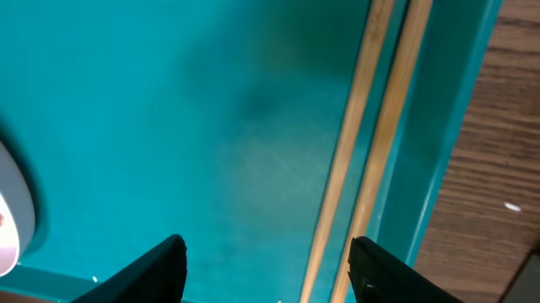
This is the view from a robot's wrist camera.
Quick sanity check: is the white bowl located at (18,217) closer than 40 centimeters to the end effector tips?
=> yes
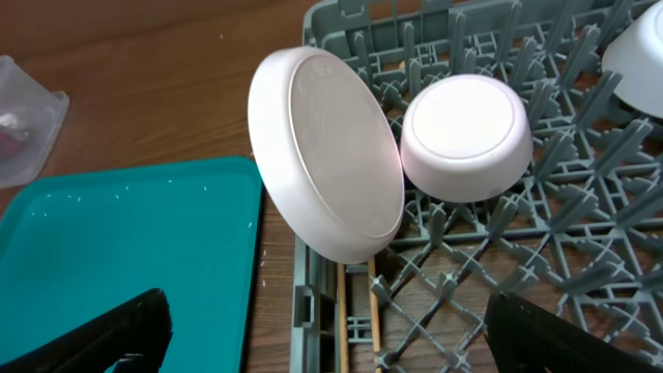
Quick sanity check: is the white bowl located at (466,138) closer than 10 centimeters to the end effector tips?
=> no
